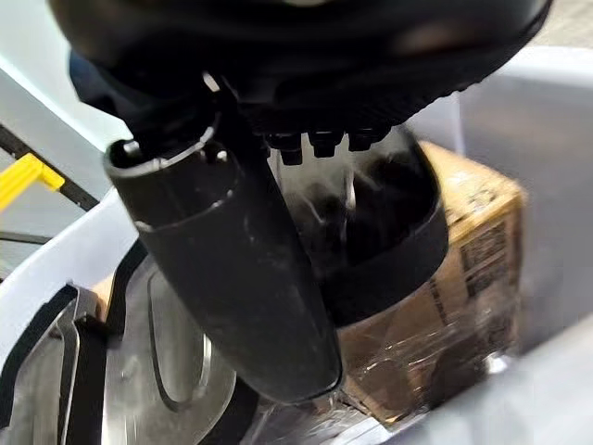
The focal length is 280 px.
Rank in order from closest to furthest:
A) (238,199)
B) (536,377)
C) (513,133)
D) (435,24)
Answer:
1. (435,24)
2. (238,199)
3. (536,377)
4. (513,133)

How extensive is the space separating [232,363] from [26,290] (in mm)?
446

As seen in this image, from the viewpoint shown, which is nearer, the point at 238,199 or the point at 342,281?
the point at 238,199

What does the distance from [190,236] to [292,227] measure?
2.7cm

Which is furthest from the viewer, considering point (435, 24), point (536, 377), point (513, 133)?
point (513, 133)

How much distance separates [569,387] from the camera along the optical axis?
0.082 meters

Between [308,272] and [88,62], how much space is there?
0.066 metres

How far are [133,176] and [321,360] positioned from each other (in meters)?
0.074

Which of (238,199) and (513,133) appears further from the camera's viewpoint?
(513,133)

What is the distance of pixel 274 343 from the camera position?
0.268 feet

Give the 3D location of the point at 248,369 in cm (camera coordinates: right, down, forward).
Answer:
(-1.5, 4.3, 8.6)

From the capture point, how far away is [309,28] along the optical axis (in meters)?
0.043

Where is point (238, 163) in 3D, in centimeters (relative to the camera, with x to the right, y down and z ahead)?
(-1.3, -1.5, 6.2)

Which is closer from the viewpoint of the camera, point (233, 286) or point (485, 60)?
point (485, 60)

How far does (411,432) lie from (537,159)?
153mm

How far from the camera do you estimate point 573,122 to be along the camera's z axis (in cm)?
12.8

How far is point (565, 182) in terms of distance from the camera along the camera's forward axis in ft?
0.468

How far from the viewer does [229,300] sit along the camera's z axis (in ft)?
0.238

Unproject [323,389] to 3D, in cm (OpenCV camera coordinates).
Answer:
(0.9, 5.4, 9.5)

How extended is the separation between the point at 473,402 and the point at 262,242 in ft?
0.295

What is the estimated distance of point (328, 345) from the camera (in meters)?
0.090

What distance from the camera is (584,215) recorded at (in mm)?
141

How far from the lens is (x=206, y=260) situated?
0.218 ft
